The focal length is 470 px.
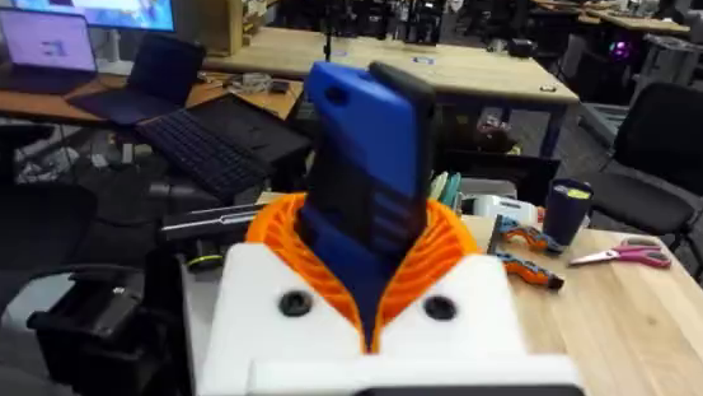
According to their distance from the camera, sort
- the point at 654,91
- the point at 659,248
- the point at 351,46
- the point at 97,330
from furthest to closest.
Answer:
the point at 351,46 > the point at 654,91 > the point at 659,248 > the point at 97,330

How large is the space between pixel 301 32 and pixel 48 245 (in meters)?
2.20

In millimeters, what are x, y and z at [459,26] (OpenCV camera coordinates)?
(1185, -1890, 5034)

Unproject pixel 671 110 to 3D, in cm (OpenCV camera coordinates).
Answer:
(137.8, -37.8, 196.2)

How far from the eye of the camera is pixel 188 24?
2.24 metres

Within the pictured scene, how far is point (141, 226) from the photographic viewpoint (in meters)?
2.31

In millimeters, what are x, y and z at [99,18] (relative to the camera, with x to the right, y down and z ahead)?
(-1129, -806, 2078)

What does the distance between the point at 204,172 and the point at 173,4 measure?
4.476 feet

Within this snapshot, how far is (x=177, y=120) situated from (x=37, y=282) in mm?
1025

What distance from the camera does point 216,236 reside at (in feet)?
0.85

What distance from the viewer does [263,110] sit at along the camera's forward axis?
135.4 centimetres

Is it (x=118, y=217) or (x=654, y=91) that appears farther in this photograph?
(x=118, y=217)

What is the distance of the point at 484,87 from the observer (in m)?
2.27

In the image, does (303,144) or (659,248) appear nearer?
(659,248)

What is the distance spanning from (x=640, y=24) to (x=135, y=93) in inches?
149.53

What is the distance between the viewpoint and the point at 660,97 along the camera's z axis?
1.99 metres

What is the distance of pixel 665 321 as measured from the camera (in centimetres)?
72.7

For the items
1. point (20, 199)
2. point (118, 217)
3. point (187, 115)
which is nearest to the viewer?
point (187, 115)

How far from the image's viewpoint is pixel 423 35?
310.2 cm

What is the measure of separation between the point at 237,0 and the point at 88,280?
235.6cm

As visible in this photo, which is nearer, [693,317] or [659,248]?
[693,317]

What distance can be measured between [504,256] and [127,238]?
6.357ft

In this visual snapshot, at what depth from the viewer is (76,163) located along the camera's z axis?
279.2cm
